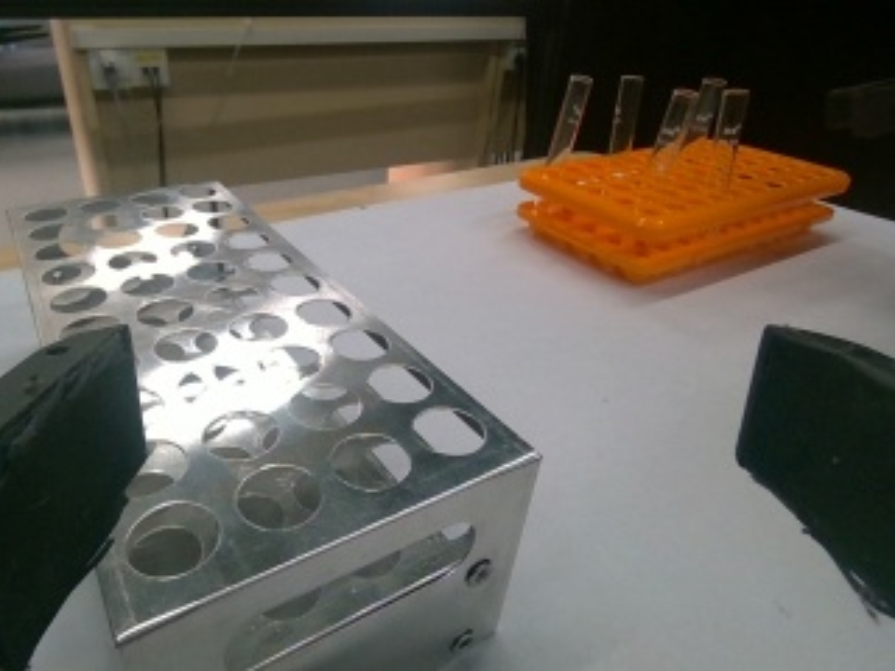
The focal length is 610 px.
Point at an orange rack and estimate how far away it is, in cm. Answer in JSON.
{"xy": [647, 222], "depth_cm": 37.2}
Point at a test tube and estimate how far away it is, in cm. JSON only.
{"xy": [577, 90], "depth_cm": 41.6}
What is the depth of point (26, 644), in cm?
6.4
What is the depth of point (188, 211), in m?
0.285
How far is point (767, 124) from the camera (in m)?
1.143
